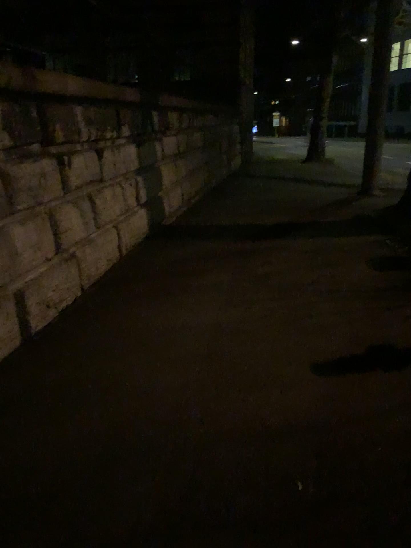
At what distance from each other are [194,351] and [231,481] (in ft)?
4.29

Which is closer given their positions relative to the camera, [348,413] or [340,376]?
[348,413]

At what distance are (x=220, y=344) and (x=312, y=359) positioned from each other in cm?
67

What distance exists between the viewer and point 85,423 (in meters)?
2.44

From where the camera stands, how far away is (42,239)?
3730 mm

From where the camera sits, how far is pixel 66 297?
410cm

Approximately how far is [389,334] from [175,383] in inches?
67.7

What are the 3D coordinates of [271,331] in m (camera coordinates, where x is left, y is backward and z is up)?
(-0.52, -3.56, -0.50)

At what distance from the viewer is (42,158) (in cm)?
377

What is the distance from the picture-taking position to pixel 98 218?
4.94 m

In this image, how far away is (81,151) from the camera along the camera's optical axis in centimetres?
455

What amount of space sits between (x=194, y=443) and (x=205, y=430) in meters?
0.12

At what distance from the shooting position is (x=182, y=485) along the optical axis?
6.57ft

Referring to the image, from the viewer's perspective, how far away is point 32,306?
3512 millimetres

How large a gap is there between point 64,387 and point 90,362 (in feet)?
1.13

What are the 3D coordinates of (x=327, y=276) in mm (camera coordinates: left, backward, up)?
(-1309, -4859, -87)

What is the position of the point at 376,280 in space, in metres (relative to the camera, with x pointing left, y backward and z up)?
(-1.77, -4.70, -0.13)

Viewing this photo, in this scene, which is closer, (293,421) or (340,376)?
(293,421)

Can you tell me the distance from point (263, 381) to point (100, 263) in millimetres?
2670

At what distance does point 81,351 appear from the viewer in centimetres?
328
